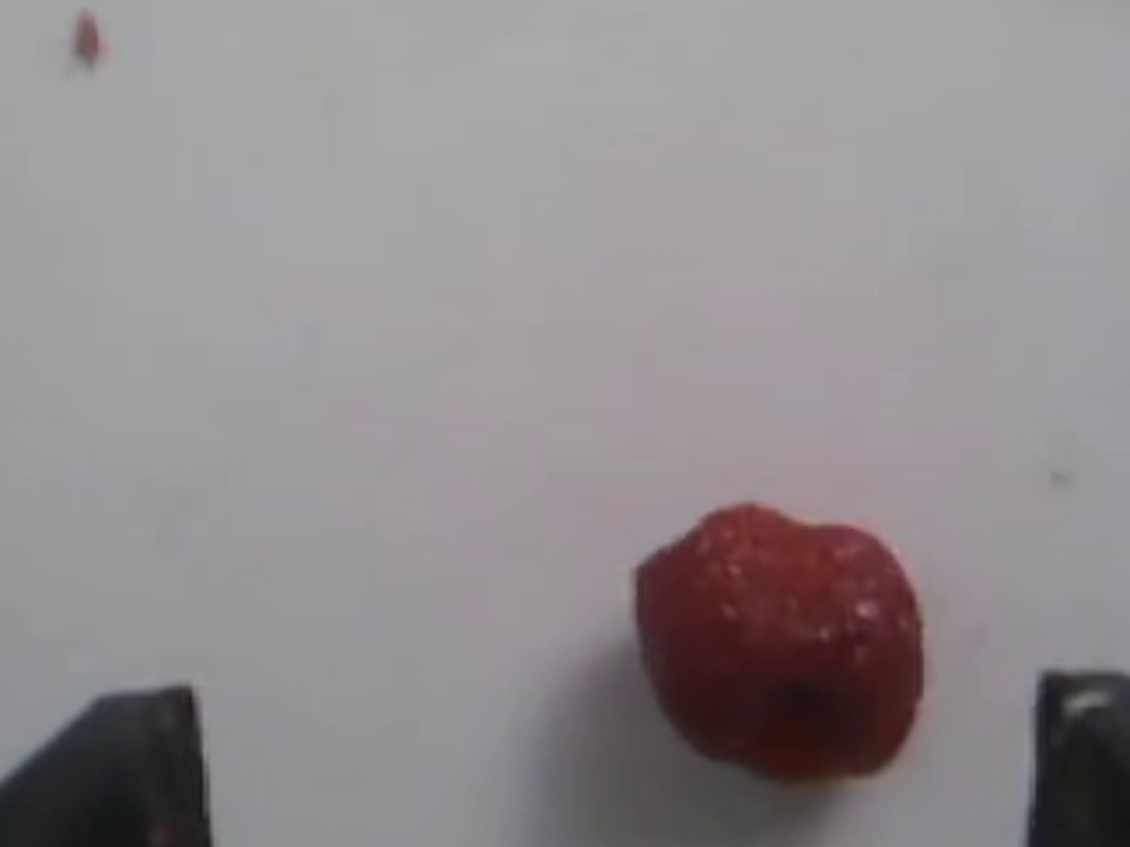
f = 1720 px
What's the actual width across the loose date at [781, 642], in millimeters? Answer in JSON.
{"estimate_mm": 25}
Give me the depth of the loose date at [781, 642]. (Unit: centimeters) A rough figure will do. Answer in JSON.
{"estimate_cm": 14}
